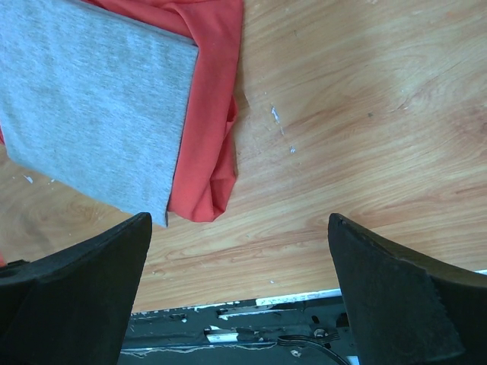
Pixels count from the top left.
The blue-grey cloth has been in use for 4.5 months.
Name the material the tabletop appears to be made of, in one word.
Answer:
Wood
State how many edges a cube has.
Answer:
A cube has 12 edges.
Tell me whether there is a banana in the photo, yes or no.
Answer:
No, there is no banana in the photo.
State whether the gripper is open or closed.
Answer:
The gripper is open.
What's the along-axis gap between the gripper tips and the spot at (100, 91)? A rough figure will do. Spell it out.
Answer:
one hundred thirty millimetres
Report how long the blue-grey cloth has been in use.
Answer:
The blue-grey cloth has been in use for 4.5 months.
Within 50 millimetres, is the end effector aimed at the spot at (100, 91)? Yes or no?
Answer:
no
